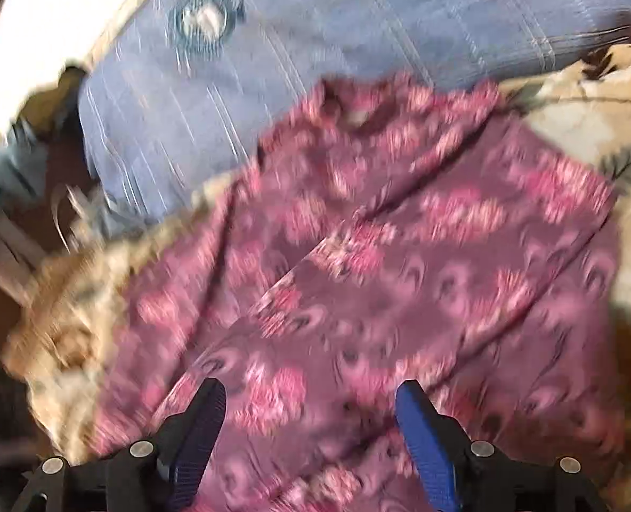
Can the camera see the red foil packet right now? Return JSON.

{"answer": false}

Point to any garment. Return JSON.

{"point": [407, 274]}

